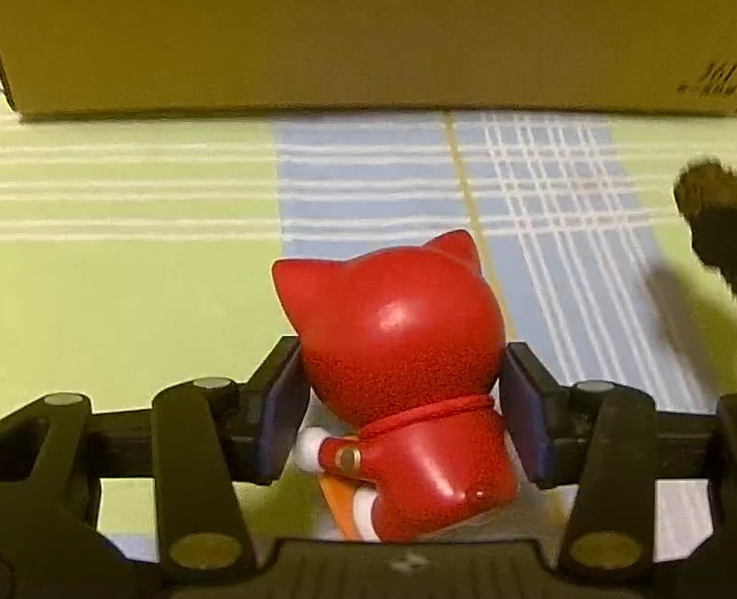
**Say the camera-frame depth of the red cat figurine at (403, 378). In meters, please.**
0.132 m

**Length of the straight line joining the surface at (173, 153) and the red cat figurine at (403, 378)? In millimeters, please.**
153 mm

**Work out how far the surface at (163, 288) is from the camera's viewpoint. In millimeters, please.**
215 mm

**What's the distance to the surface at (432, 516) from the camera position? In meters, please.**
0.129 m

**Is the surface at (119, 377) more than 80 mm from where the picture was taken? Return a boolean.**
true

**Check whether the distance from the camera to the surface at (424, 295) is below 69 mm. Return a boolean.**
false

